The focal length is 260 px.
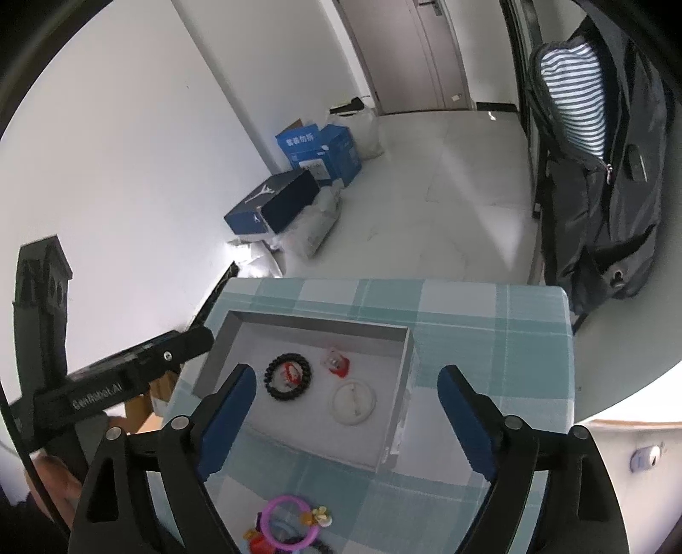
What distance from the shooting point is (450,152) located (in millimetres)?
1234

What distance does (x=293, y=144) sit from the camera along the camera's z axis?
1.15m

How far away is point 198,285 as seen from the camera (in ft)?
3.21

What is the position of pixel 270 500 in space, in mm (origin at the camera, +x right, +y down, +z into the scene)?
(-72, 189, 181)

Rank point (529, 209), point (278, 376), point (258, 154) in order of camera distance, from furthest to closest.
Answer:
point (258, 154), point (529, 209), point (278, 376)

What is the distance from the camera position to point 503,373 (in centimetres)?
18.4

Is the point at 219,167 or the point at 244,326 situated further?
the point at 219,167

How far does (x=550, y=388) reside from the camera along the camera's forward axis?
158 mm

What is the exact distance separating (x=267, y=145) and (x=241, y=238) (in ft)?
1.74

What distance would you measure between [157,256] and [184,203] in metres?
0.24

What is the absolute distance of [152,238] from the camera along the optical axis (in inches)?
30.29

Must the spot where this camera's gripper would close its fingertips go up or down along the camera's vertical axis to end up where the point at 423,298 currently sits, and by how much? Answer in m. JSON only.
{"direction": "up", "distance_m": 0.033}

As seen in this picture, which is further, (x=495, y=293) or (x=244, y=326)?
(x=244, y=326)

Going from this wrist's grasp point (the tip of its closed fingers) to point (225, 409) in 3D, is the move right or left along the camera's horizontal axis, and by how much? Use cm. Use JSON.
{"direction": "left", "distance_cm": 4.3}

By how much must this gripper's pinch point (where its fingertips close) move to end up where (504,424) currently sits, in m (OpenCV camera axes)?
(0.049, 0.005, -0.063)

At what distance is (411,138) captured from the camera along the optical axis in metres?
1.47

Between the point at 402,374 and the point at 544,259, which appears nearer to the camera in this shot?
the point at 402,374

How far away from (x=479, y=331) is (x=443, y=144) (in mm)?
1516

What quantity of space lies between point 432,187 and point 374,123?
58.8 centimetres

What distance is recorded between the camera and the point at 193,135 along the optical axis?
2.593ft

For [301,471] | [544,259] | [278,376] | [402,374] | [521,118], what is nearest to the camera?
[402,374]

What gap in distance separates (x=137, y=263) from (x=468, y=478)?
3.524ft

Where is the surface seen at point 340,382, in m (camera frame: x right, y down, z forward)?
(-0.007, 0.079, 0.231)

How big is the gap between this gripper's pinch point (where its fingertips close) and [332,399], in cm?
11.1

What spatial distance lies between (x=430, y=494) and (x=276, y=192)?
1.03m

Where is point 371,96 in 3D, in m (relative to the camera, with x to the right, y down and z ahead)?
(0.200, -1.756, 1.828)

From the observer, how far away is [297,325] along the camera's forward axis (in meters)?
0.23
